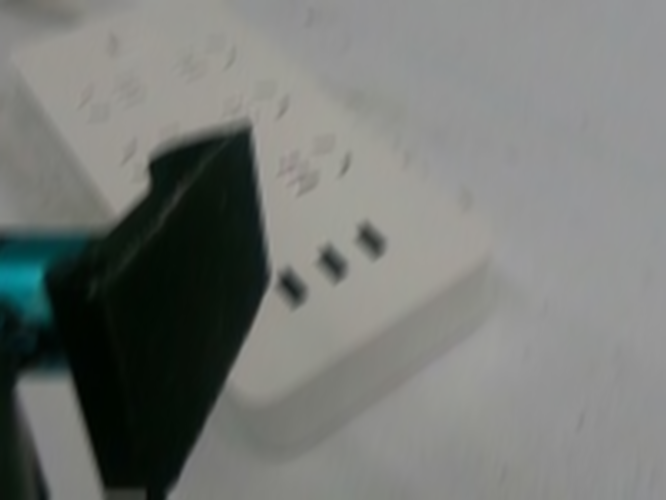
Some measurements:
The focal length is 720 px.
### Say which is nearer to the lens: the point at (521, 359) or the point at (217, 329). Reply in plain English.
Going with the point at (217, 329).

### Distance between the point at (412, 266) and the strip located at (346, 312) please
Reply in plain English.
Looks like 2.4 centimetres.

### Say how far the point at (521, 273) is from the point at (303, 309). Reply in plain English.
Around 8.0 centimetres.

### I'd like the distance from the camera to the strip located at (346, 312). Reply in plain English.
It's roughly 20.5 centimetres from the lens.

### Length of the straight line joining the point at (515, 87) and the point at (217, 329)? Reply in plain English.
Approximately 24.5 centimetres.

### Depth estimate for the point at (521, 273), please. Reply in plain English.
Estimated at 24.2 centimetres.

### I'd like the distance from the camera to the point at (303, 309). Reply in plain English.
That's 20.8 centimetres.

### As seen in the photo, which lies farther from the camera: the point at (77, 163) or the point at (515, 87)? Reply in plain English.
Looks like the point at (515, 87).

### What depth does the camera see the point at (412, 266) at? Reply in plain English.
Roughly 21.2 centimetres.

